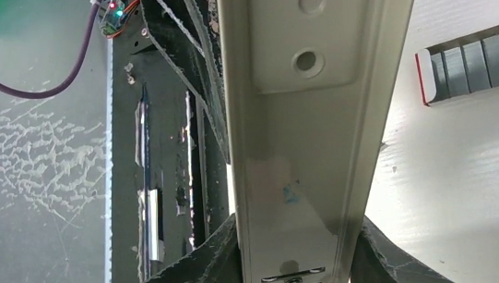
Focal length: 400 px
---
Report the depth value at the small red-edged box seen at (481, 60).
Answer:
24.5cm.
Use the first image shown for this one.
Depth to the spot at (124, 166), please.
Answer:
44.4cm.
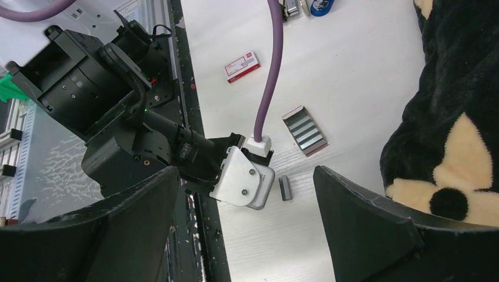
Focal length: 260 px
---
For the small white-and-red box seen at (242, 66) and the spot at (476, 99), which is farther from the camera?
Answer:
The small white-and-red box seen at (242, 66).
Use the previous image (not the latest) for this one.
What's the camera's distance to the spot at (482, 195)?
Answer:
23.0cm.
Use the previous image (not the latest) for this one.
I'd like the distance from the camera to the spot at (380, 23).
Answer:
7.1cm.
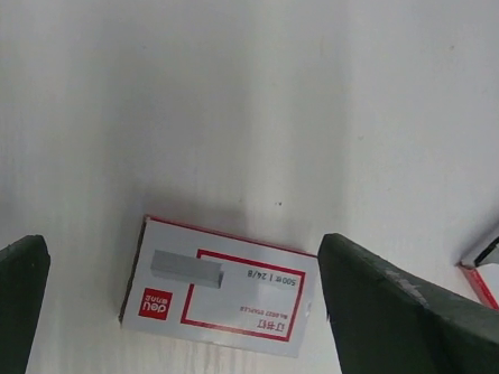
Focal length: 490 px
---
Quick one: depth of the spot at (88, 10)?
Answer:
16.3cm.
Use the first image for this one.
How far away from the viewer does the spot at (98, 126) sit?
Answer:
49.0cm.
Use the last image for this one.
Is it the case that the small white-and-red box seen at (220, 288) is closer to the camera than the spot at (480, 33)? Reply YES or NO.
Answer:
YES.
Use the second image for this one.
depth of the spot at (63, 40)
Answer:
20.7cm.
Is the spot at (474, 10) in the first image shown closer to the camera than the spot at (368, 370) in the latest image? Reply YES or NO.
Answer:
NO.
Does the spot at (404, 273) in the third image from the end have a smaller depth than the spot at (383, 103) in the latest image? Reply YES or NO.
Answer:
YES.
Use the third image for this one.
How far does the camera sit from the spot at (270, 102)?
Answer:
18.9cm.
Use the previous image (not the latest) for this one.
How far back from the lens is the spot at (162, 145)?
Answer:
22.7cm.
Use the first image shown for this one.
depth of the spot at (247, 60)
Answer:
7.2cm.
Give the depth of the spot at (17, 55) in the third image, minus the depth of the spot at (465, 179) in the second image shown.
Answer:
-3.9cm.
